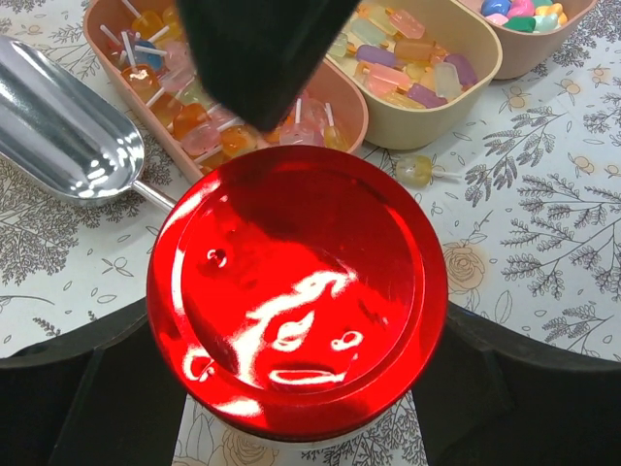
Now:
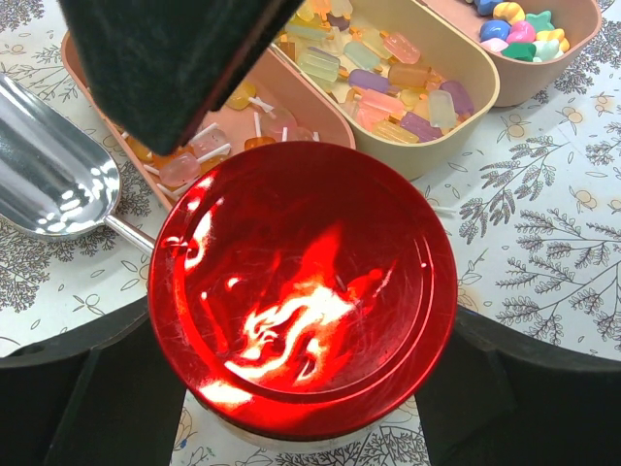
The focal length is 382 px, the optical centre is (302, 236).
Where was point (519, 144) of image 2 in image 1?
[520, 114]
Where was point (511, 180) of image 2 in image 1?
[513, 147]
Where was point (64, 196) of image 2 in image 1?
[92, 164]
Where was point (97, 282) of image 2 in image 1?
[124, 247]
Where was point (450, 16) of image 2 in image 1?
out of view
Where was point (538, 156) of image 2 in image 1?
[538, 125]
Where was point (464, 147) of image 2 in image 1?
[468, 117]
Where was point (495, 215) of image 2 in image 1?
[498, 180]
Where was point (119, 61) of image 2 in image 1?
moved
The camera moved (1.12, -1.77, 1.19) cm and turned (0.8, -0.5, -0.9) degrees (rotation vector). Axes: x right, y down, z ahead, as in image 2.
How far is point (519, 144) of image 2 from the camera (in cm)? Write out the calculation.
Same point in image 1: (520, 114)
Lens distortion: small
Without the rotation = (520, 114) rotated by (-0.8, 0.5, 0.9) degrees = (525, 123)
Parallax in y = 123 - 144 = -21 px
Pixels from centre = 123 - 236 = -113 px
Depth = (focal length * move down - pixels from centre * move ahead) / parallax = (382 * (-1.77) - (-113) * 1.19) / (-21) = (-676.14 - (-134.47)) / (-21) = -541.67 / (-21) = 25.8 cm
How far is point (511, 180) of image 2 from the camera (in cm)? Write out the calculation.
Same point in image 1: (513, 147)
Lens distortion: small
Without the rotation = (513, 147) rotated by (-0.8, 0.5, 0.9) degrees = (518, 156)
Parallax in y = 156 - 180 = -24 px
Pixels from centre = 156 - 236 = -80 px
Depth = (focal length * move down - pixels from centre * move ahead) / parallax = (382 * (-1.77) - (-80) * 1.19) / (-24) = (-676.14 - (-95.2)) / (-24) = -580.94 / (-24) = 24.2 cm
